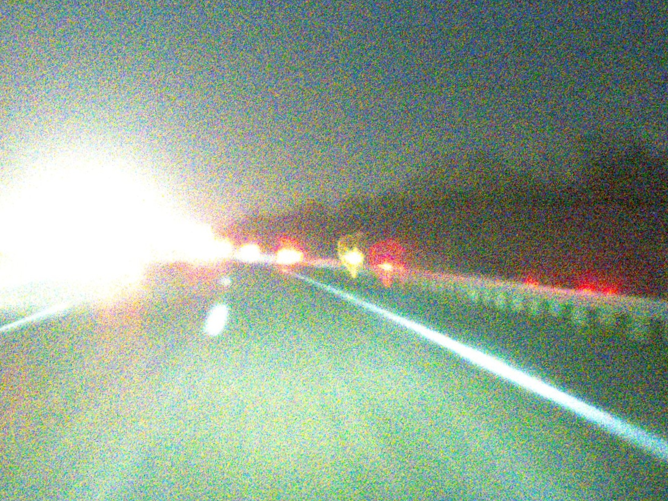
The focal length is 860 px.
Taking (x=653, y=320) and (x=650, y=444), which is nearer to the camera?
(x=650, y=444)

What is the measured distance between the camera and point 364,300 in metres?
24.0

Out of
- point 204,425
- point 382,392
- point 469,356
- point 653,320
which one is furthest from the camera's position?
point 653,320

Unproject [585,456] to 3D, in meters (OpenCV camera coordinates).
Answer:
(1.86, 1.46, 6.48)

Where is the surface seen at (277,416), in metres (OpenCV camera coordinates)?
(-0.51, 1.42, 7.66)

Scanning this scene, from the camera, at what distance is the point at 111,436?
22.3 feet

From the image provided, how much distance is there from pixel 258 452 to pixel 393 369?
180 inches

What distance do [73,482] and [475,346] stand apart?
8.43 meters

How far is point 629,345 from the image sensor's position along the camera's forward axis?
14.0m

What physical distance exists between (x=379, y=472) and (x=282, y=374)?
4351 millimetres

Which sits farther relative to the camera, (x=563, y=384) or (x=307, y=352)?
(x=307, y=352)

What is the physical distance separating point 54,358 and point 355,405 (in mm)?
4976

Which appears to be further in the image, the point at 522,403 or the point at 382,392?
the point at 382,392

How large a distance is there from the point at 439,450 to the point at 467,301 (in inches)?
744

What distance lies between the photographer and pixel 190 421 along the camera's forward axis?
24.3 ft

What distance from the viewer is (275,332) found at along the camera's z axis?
583 inches

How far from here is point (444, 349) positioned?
42.1 ft

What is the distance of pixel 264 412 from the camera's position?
25.9 ft

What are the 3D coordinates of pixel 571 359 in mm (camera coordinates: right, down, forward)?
(3217, 1411, 11780)

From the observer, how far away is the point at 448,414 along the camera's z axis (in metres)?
7.90

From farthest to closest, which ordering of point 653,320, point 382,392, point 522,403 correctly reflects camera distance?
1. point 653,320
2. point 382,392
3. point 522,403

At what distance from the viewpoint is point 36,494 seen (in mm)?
5268

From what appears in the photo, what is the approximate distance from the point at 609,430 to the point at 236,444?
3.17 meters
